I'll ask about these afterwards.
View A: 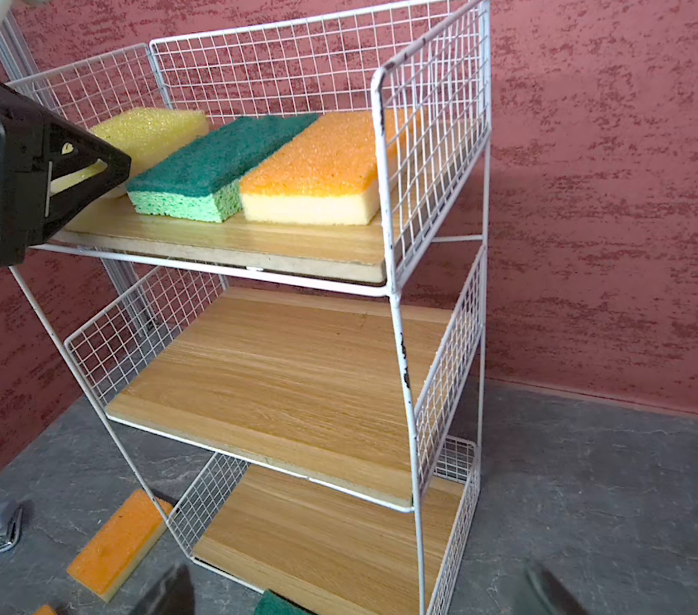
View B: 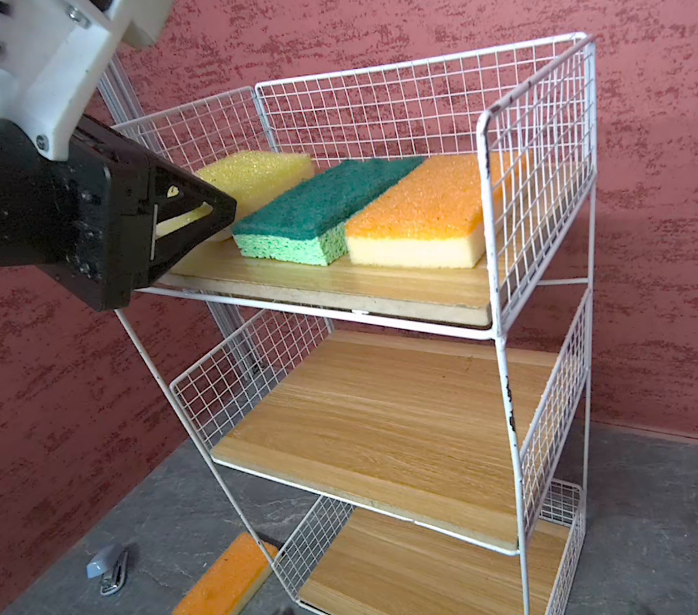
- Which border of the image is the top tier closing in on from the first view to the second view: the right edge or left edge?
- right edge
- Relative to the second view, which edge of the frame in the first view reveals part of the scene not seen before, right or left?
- right
